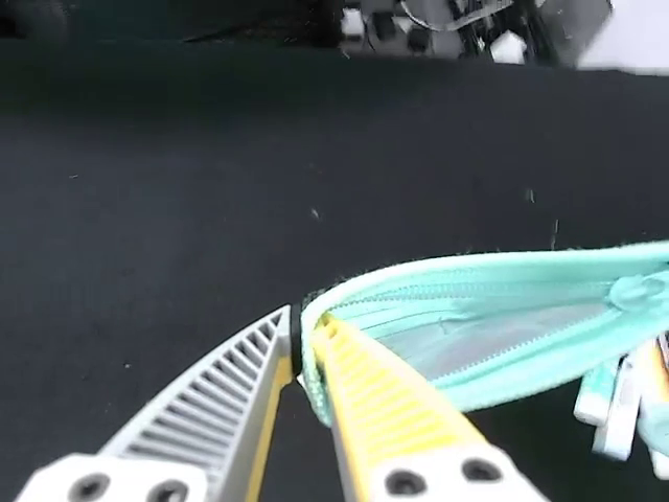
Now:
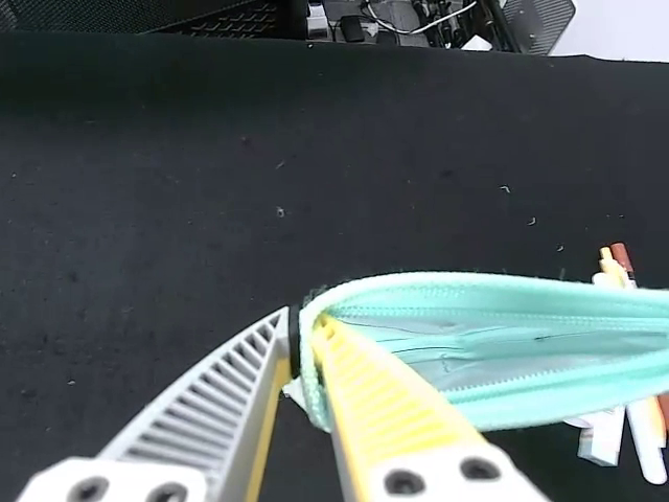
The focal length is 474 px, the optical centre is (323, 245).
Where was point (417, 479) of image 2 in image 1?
on the gripper
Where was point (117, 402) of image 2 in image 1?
hidden
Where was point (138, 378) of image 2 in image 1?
hidden
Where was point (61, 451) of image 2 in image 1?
hidden
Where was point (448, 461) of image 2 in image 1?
on the gripper
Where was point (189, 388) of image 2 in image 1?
on the gripper
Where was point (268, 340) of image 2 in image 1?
on the gripper
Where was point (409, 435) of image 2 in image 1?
on the gripper
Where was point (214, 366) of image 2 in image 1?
on the gripper
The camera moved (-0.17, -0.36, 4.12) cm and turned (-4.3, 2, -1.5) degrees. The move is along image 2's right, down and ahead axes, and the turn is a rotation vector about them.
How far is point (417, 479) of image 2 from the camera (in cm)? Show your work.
Same point in image 1: it moves with the camera, so can't triangulate
Depth ≈ 7.3 cm
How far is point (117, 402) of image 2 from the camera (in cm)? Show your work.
Same point in image 1: hidden, so can't triangulate
Depth ≈ 27.1 cm
